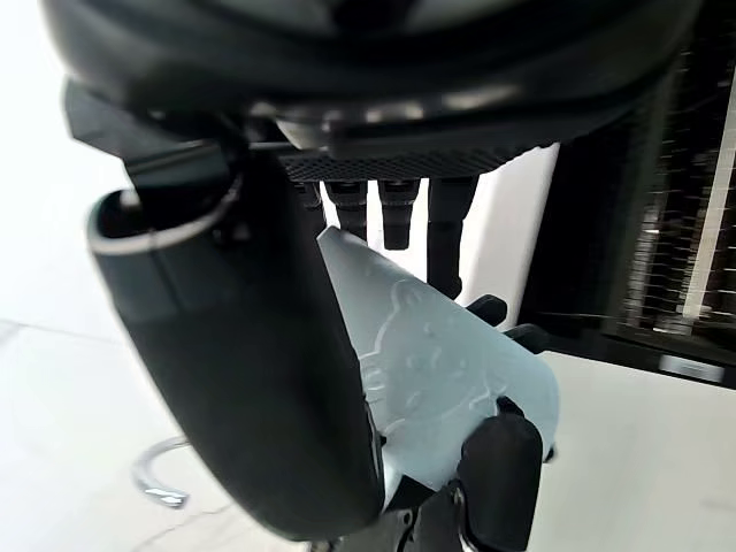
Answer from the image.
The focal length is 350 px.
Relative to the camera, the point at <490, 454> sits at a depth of 10.5 centimeters.
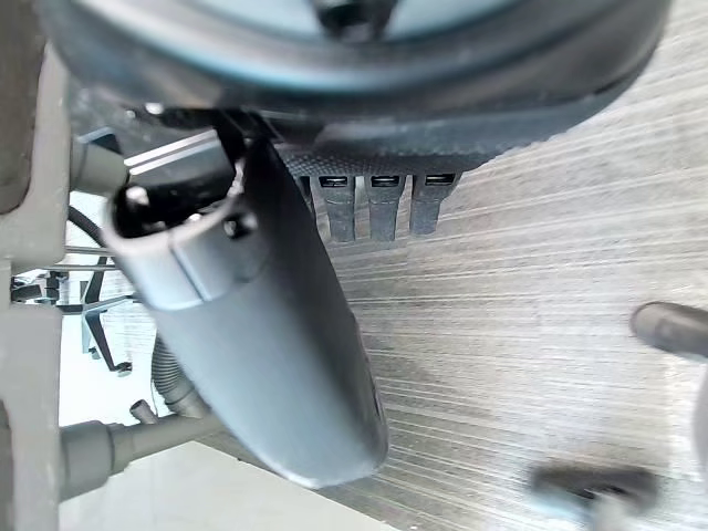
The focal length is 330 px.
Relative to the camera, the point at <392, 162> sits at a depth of 8.2 centimeters.
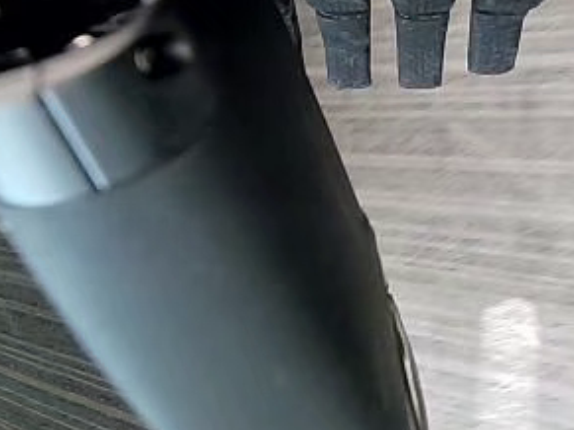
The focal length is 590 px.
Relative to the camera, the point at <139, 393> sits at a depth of 6.9 centimeters.
